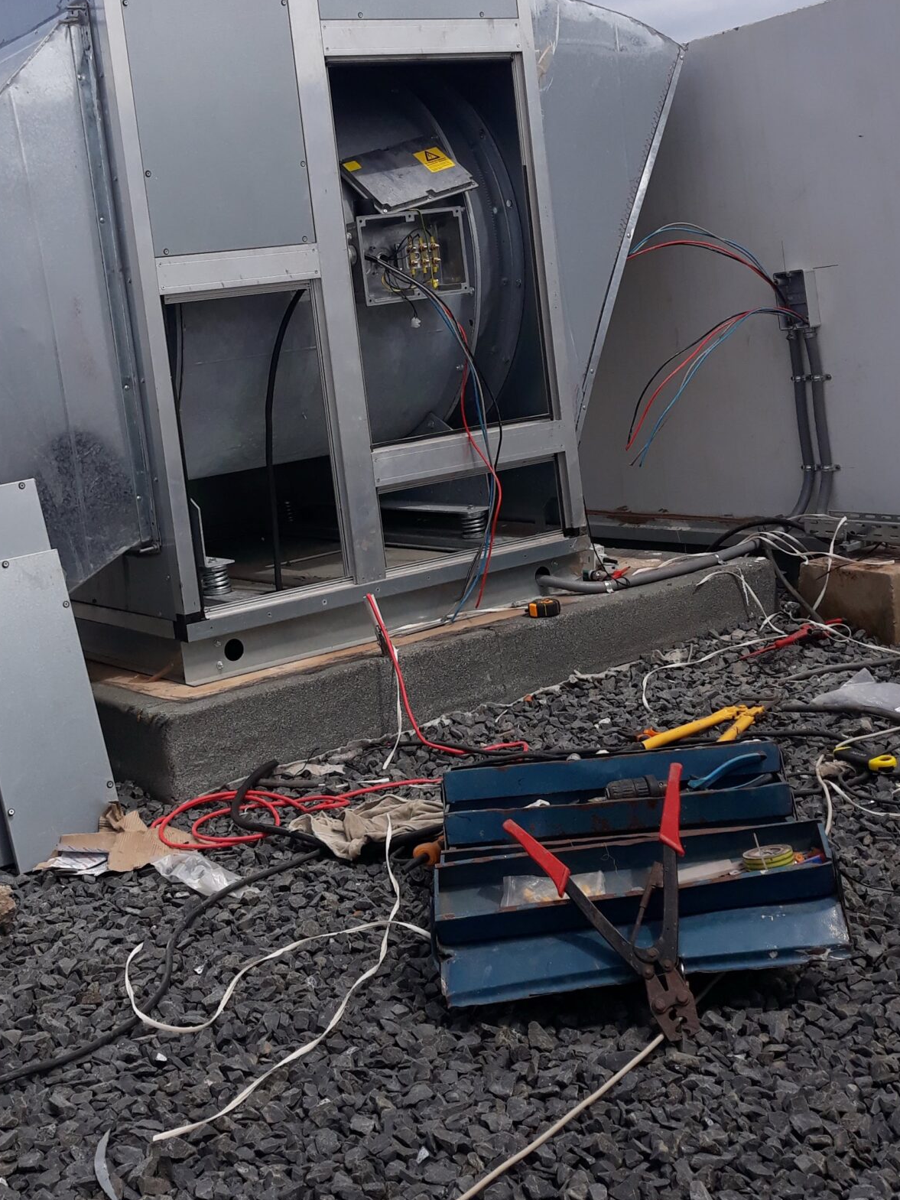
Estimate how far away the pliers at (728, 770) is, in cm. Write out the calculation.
Edges: (687, 782), (764, 759)
Real span across the view ~ 12.6 cm
Apparent span = sqrt((764 - 687)**2 + (782 - 759)**2) = 80 px
Focal length ~ 1530 px
Distance = focal length * real span / apparent span = 1530 * 12.6 / 80 = 241.0 cm
